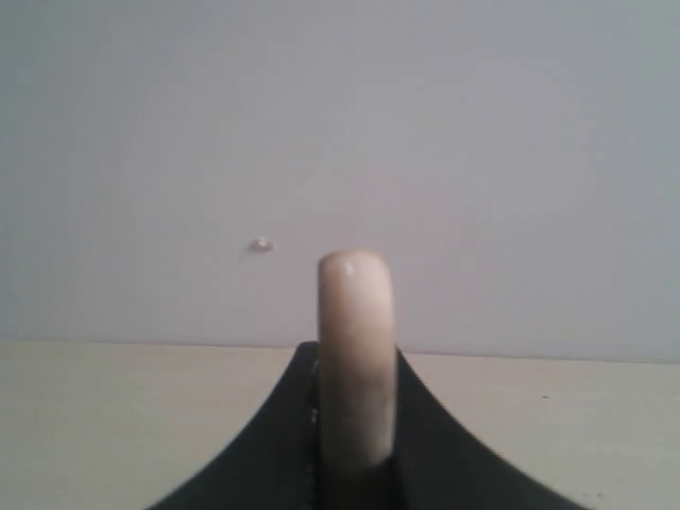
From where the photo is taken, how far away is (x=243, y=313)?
581mm

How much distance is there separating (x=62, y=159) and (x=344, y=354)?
545 mm

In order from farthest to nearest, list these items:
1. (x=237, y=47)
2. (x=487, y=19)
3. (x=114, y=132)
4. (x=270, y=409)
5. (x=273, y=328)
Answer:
(x=273, y=328)
(x=114, y=132)
(x=237, y=47)
(x=487, y=19)
(x=270, y=409)

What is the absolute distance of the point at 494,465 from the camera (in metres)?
0.070

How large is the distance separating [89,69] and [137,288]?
0.234 metres

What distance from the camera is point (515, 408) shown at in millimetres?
475

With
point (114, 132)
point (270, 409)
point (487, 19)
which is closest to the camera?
point (270, 409)

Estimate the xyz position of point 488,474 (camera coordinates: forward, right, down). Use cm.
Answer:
(6.8, 1.9, 3.1)

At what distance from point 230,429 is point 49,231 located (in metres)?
0.299

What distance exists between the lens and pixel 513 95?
17.78 inches

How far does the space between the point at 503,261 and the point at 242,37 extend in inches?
12.62

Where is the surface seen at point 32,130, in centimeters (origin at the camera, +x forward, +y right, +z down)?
(52.8, -30.5, -10.4)

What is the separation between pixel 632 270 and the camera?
0.499 metres

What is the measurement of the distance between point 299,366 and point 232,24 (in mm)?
424

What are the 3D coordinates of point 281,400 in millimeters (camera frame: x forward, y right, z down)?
(90, -10, 29)

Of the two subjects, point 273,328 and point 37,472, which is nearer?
point 37,472

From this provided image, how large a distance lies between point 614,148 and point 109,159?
47.4cm

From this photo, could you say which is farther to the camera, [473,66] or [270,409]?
[473,66]

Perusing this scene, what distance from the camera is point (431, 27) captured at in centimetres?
44.0

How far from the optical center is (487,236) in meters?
0.505

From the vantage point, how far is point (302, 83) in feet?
1.553

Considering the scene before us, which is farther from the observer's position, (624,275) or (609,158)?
(624,275)

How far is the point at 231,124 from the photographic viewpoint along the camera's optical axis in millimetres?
498
